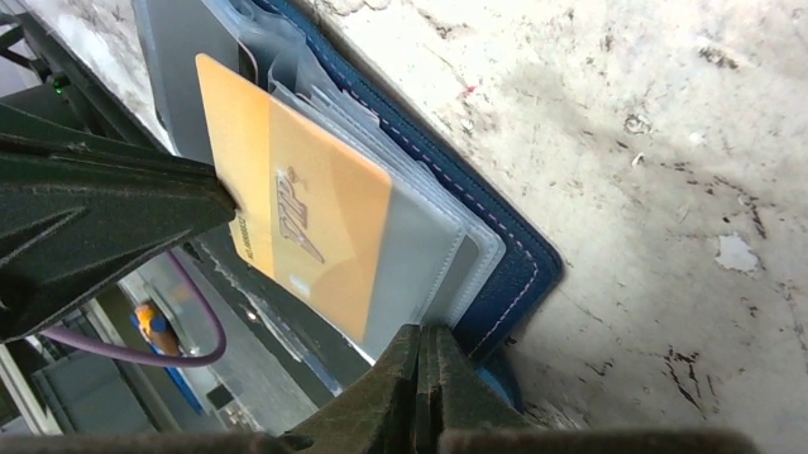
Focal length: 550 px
Q: Which way is the yellow credit card near [309, 190] from the fingertips, left or right, and how far?
A: Left by 2.9 centimetres.
Q: How far must the jaws travel forward to reach the level of the yellow credit card near [309, 190]?
A: 2.0 centimetres.
